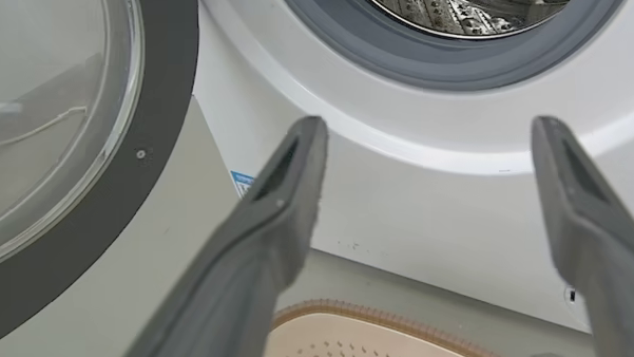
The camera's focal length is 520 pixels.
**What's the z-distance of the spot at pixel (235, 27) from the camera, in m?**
0.550 m

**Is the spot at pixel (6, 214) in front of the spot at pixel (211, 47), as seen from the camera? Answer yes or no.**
yes

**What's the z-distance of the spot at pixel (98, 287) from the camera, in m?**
0.854 m

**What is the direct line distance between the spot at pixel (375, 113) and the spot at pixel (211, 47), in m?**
0.193 m

